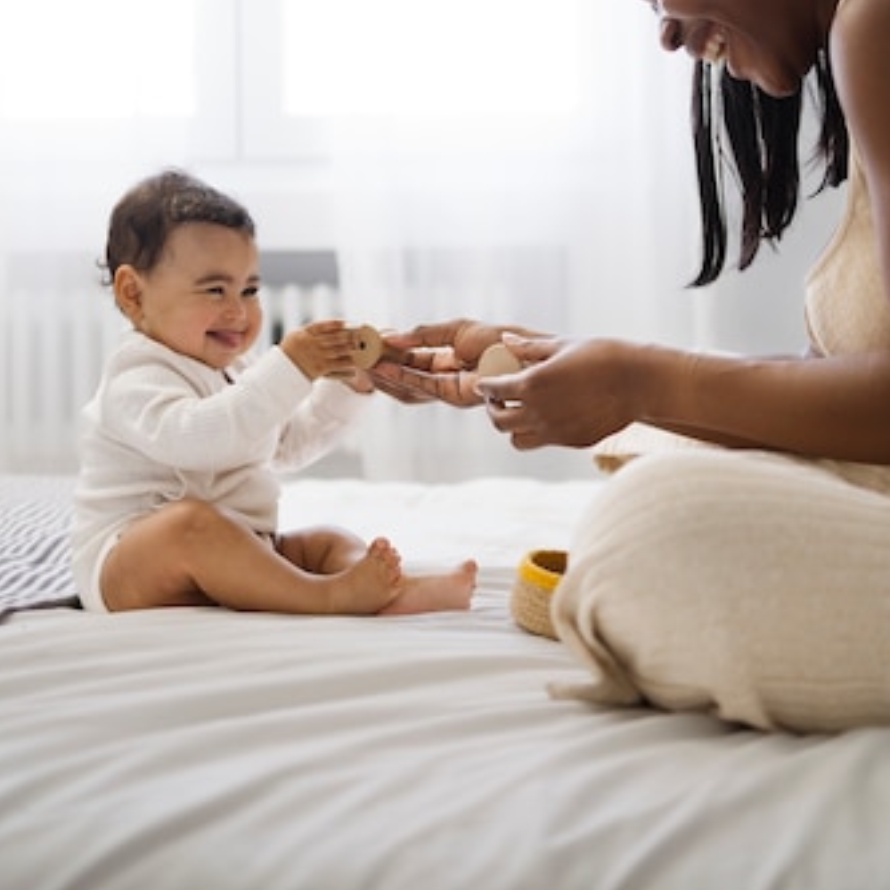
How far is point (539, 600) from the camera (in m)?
1.19
